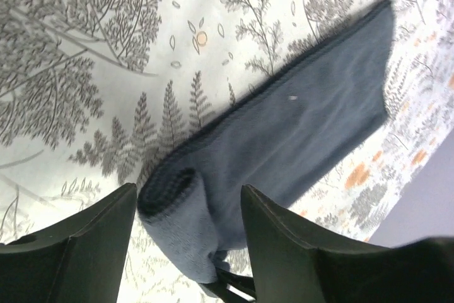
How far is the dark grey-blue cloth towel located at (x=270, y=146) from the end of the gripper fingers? 10.4 cm
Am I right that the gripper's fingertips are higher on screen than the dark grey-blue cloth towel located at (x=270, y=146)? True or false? False
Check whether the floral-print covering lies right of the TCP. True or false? False
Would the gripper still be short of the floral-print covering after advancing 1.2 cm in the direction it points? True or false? True
